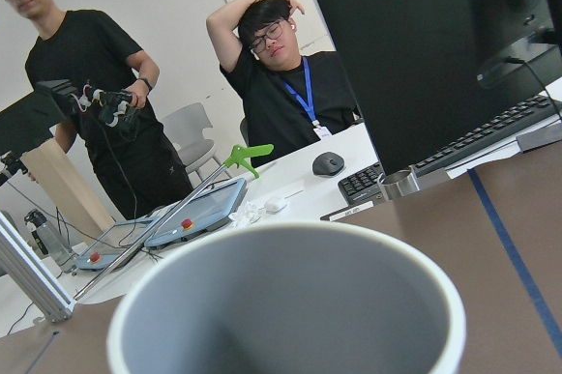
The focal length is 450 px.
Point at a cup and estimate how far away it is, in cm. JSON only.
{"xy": [292, 327], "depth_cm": 15.2}
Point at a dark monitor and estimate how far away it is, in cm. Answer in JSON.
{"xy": [423, 41], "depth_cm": 60.9}
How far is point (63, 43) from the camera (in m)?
1.802
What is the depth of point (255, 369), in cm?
15.6
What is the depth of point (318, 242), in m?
0.140
